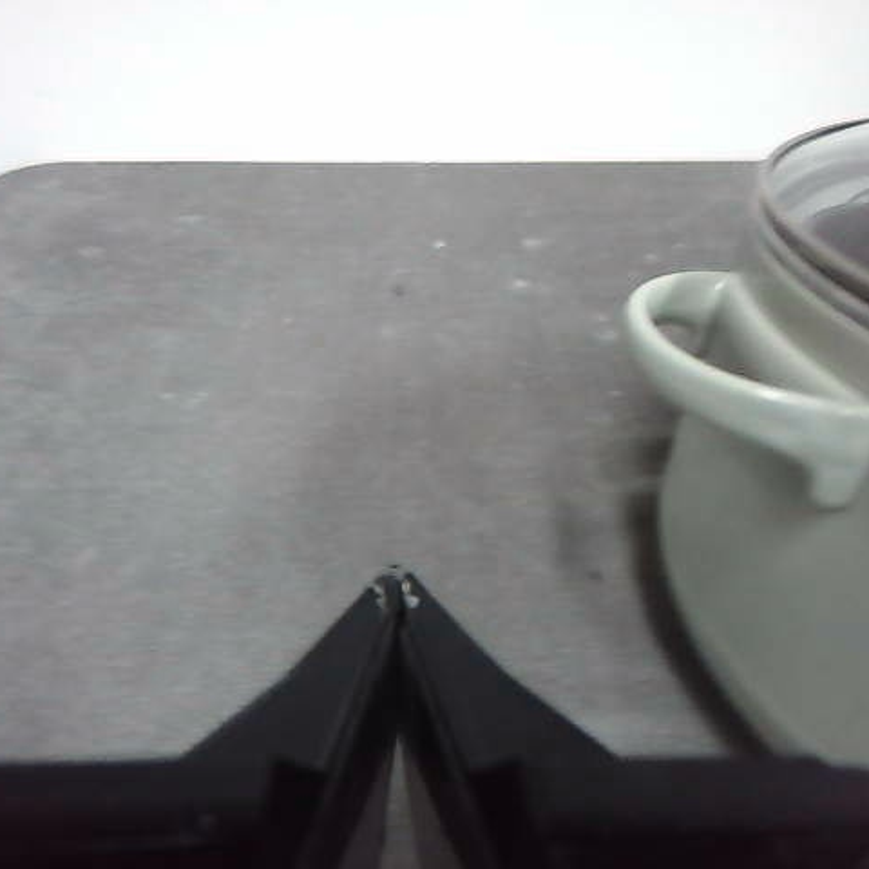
[INFO] the lid at (862, 194) left/right of gripper: Right.
[INFO] the lid at (862, 194) forward offset from the jaw tips along the gripper's axis: 162 mm.
